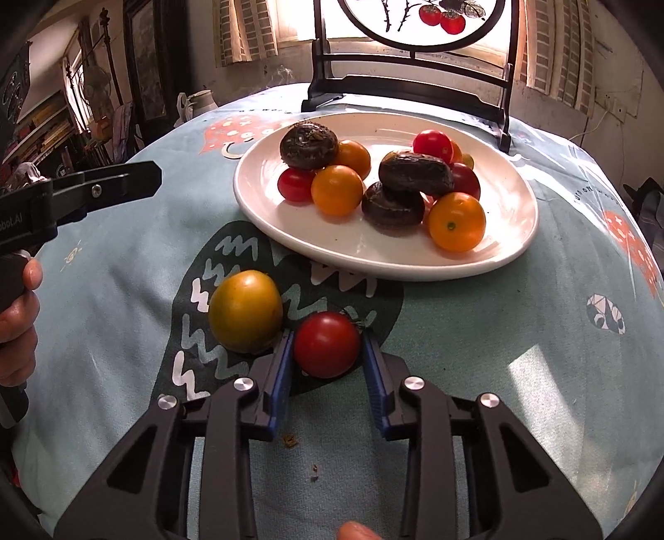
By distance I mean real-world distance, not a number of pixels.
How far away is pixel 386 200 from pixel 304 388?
0.118 metres

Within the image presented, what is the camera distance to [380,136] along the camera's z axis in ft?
0.888

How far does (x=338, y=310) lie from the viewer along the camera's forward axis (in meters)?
0.135

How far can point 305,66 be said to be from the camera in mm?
870

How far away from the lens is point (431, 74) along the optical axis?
0.712 m

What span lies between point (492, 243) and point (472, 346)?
7.8 centimetres

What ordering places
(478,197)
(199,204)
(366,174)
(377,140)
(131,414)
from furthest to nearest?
1. (377,140)
2. (199,204)
3. (366,174)
4. (478,197)
5. (131,414)

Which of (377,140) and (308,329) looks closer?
(308,329)

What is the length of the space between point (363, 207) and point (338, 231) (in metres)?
0.023

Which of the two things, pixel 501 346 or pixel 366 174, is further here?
pixel 366 174

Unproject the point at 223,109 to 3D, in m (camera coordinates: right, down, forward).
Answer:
(-0.226, -0.344, 0.432)

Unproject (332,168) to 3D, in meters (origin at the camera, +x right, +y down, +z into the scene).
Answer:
(0.002, -0.069, 0.163)

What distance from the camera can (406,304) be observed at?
0.431 ft

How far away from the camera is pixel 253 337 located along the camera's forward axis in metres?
0.112

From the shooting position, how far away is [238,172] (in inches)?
7.00

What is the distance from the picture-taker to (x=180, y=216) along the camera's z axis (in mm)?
206

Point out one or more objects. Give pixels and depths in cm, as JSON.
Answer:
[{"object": "white oval plate", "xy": [506, 249], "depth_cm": 12.1}, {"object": "yellow-green tomato", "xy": [246, 310], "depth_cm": 11.0}, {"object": "red tomato", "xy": [327, 345], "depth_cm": 10.5}]

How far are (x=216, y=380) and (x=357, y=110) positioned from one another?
42.3 cm
